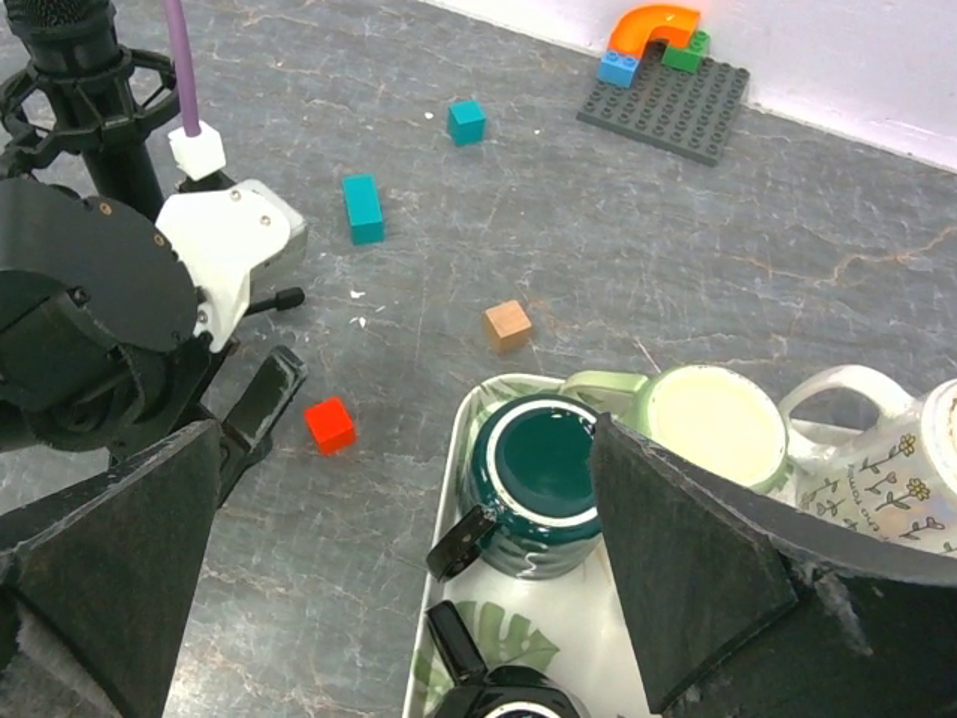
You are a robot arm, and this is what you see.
### Reading across the image the way English is read, which one comes later, the mug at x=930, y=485 or the wooden block at x=509, y=328?
(A) the mug (B) the wooden block
(A) the mug

### Does the mug fail to be farther from the camera than the wooden block at x=509, y=328?
(A) yes (B) no
(A) yes

### To slide the orange cube at x=332, y=430 away from the centre of the photo, which side of it should I push, right or left?
(A) left (B) right
(B) right

### A gripper starting at the camera moves straight at a fixed speed. Which of the wooden block at x=509, y=328 or the mug takes less time to reach?
(A) the mug (B) the wooden block
(A) the mug

### If the mug got shoved toward the wooden block at x=509, y=328, would it move to the right from the camera's view?
(A) yes (B) no
(B) no

